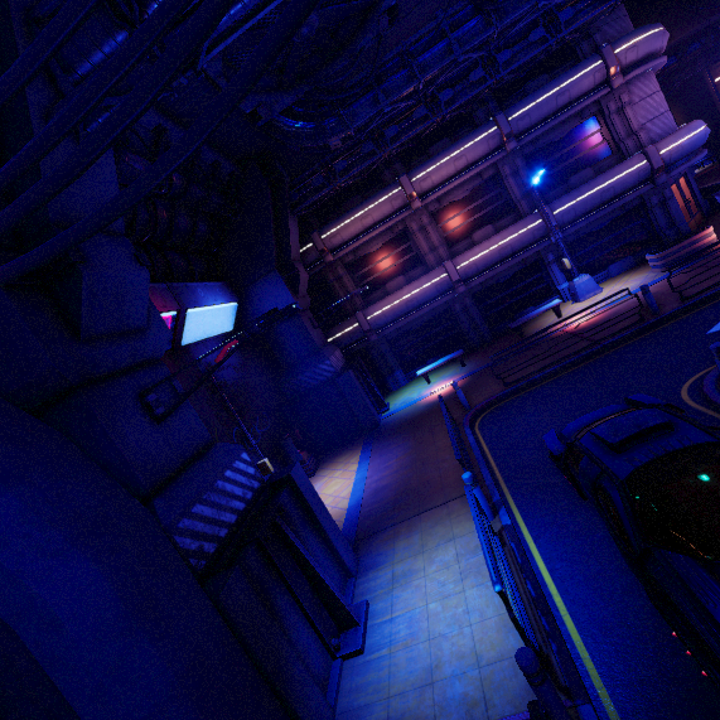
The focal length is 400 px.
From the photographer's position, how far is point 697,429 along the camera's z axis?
5.48 metres

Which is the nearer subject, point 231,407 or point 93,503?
point 93,503

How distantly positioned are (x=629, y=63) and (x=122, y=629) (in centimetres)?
2525

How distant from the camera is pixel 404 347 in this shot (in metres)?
22.3

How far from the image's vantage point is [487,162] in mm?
19294

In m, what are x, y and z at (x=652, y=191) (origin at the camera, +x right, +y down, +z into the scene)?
(13.59, -7.84, 19.25)

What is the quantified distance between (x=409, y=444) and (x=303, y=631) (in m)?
8.21

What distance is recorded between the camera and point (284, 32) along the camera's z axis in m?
2.29

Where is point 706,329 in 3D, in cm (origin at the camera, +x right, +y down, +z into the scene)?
(944, -81, 1130)

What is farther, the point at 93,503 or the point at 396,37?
the point at 396,37

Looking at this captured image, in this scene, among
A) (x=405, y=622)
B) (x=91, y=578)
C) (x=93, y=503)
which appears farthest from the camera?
(x=405, y=622)

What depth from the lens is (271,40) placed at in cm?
230

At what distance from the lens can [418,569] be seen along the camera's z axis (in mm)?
8047

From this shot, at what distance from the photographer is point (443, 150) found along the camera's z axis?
19.3 meters

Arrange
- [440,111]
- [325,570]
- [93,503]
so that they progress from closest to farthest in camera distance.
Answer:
[93,503] < [325,570] < [440,111]

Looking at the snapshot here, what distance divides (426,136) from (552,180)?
6530 mm

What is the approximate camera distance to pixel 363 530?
10.5 m

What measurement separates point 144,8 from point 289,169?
620 inches

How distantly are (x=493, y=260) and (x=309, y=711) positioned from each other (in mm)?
18813

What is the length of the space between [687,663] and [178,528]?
21.5 feet

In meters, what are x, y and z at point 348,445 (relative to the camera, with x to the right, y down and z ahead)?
(-0.51, 3.76, 17.58)

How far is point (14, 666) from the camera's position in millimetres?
4288

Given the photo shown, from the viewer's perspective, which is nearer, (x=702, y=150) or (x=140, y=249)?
(x=140, y=249)
